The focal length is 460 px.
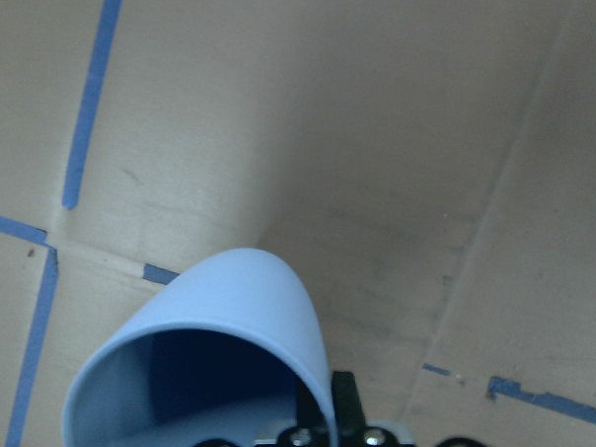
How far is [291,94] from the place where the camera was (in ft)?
0.824

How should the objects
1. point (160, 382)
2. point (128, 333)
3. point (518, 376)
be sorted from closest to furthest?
point (128, 333) < point (160, 382) < point (518, 376)

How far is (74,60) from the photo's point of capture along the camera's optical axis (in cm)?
25.4

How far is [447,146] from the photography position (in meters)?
0.251

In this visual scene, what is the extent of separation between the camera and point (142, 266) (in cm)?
27.3

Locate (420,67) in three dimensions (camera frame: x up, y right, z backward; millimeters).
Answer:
(83, 66, -245)

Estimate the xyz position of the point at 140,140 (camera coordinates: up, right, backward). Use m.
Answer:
(0.047, -0.090, -0.260)

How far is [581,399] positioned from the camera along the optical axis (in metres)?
0.272

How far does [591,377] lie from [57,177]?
1.104 ft

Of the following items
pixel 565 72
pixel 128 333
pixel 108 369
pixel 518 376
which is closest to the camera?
pixel 128 333

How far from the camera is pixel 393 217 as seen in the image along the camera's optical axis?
260 mm

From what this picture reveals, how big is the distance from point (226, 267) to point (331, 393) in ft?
0.206

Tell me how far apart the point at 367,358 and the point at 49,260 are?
201mm

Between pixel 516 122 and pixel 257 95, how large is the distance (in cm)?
14.2

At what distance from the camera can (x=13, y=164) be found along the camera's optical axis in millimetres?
266

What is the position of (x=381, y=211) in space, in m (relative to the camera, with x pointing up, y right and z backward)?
(0.007, 0.047, -0.260)

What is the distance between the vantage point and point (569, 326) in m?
0.265

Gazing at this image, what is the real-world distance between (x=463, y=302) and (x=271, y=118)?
0.153 metres

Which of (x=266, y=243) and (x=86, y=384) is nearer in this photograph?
(x=86, y=384)

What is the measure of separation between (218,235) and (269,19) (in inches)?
4.82

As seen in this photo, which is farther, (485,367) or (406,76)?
(485,367)

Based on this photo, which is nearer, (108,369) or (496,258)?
(108,369)

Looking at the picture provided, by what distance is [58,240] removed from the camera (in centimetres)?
27.3
